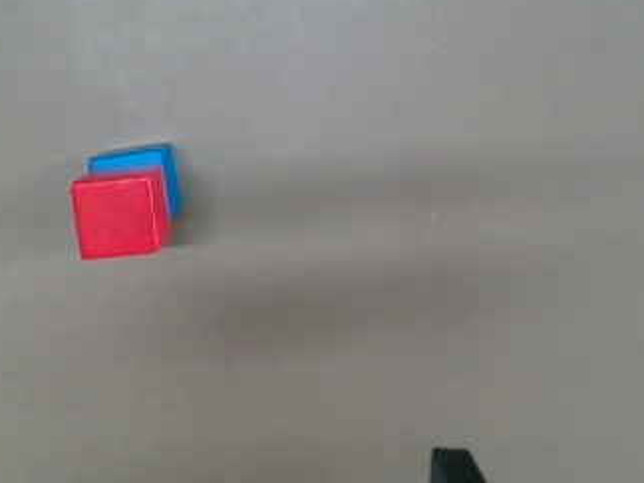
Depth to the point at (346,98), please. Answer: 54.3 centimetres.
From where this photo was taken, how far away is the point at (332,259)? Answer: 56.9 centimetres.
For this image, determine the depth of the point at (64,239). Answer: 55.5 centimetres.
